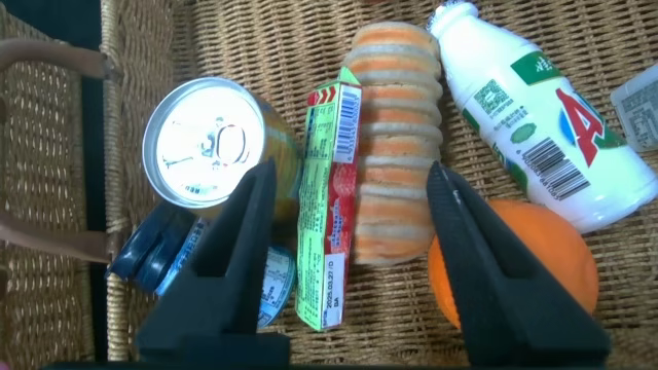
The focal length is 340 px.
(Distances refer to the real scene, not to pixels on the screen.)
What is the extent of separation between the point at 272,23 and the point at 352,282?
199 mm

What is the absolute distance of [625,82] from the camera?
0.202 metres

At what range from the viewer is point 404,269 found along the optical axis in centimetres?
21.3

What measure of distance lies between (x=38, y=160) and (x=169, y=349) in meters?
0.238

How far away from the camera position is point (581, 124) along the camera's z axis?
161mm

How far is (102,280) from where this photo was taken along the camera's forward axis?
250mm

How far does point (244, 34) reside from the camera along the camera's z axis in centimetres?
25.6

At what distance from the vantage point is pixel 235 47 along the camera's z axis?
0.257 meters

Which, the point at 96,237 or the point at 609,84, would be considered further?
the point at 609,84

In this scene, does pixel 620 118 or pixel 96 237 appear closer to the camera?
pixel 96 237

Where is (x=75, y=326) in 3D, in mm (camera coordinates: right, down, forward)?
(-176, 96, 231)

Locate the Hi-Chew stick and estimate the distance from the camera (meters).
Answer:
(329,195), 0.170 meters

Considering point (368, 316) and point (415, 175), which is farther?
point (368, 316)

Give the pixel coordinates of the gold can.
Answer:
(206, 139)

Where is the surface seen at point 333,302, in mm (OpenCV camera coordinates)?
(4, 61, 178)

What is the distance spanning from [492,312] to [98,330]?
0.895 ft

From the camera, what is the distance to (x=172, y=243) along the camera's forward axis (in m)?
0.161

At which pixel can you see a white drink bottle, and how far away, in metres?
(544, 113), 0.165 metres

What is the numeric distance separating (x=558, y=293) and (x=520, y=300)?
0.011 metres

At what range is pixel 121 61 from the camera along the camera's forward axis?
203 millimetres
